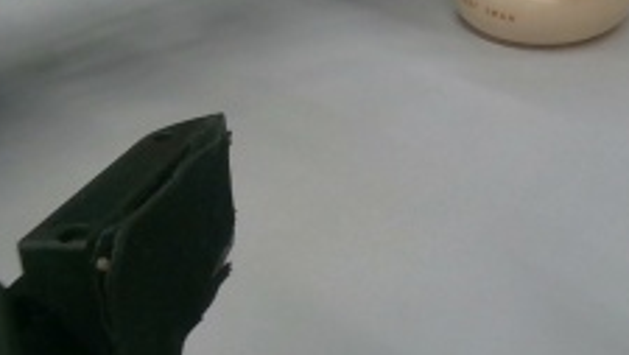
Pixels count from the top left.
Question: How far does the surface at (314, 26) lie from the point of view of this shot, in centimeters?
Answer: Approximately 36.1 centimeters.

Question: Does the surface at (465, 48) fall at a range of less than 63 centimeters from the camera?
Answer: yes

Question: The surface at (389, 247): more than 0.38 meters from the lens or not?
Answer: no

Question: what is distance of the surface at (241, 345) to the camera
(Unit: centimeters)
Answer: 20.0 centimeters from the camera.

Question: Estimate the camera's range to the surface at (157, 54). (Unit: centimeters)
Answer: About 36.1 centimeters from the camera.

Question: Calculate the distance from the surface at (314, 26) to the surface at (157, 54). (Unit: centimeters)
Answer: Approximately 9.1 centimeters.

